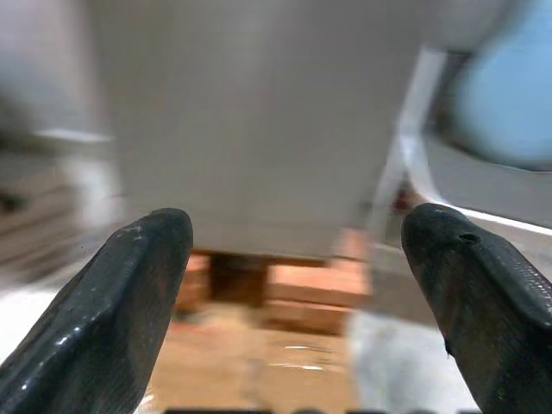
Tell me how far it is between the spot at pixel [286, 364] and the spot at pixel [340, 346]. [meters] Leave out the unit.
0.137
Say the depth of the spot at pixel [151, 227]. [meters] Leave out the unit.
0.078
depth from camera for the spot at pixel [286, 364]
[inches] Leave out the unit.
31.1
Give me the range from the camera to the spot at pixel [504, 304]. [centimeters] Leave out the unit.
6.2
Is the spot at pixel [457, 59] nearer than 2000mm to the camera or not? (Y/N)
Y
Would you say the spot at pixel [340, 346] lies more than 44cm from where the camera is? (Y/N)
Y
